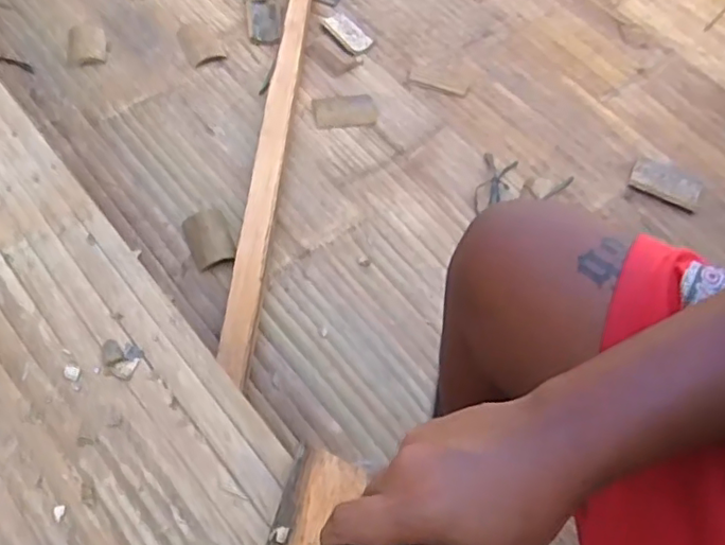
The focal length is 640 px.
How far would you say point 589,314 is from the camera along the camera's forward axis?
42.5 centimetres

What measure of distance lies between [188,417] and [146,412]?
0.03 m

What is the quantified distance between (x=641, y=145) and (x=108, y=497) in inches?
47.01

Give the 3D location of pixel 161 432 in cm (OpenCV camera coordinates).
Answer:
(-15.1, 11.9, 46.6)

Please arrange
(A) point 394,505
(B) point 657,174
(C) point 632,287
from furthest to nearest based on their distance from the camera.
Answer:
(B) point 657,174 > (C) point 632,287 > (A) point 394,505

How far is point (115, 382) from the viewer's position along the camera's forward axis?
481 millimetres

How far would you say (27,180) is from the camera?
1.826 feet

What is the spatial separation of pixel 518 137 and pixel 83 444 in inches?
40.98

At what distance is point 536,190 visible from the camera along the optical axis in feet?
3.88

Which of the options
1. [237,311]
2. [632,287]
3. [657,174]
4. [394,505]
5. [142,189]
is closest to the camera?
[394,505]

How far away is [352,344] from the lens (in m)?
1.01

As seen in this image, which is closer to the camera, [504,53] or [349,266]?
[349,266]

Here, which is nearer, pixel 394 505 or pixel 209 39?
pixel 394 505

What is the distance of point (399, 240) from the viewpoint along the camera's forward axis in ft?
3.69

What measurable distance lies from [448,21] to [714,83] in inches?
22.53

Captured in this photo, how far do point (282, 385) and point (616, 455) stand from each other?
0.70 meters

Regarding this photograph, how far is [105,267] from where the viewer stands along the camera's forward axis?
52.6 centimetres

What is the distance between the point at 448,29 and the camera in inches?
55.32

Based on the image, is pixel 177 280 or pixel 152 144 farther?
pixel 152 144

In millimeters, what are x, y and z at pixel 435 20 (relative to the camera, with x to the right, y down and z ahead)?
(155, -543, 1415)

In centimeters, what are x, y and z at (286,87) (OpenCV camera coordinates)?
(-14.3, -34.3, 119.8)

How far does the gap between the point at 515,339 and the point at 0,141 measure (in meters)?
0.49

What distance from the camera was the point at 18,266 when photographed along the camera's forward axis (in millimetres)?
516
